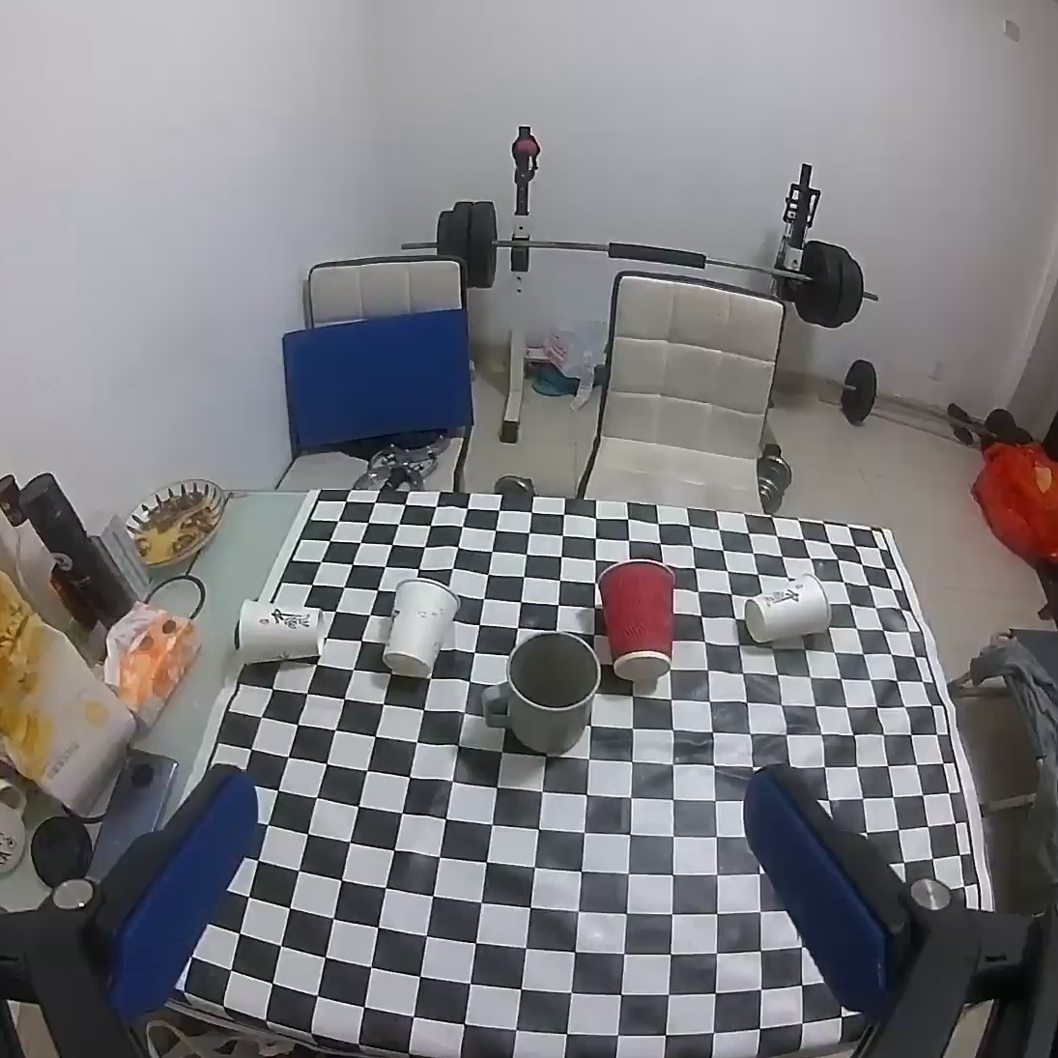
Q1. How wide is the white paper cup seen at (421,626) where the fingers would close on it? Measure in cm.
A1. 6.1 cm

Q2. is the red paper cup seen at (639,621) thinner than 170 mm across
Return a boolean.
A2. true

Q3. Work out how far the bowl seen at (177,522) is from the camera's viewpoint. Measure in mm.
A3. 750 mm

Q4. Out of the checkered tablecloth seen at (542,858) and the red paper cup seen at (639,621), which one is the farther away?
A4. the red paper cup

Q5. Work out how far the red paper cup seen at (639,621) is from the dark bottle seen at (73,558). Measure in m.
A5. 0.592 m

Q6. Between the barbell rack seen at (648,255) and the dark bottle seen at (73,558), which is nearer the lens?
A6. the dark bottle

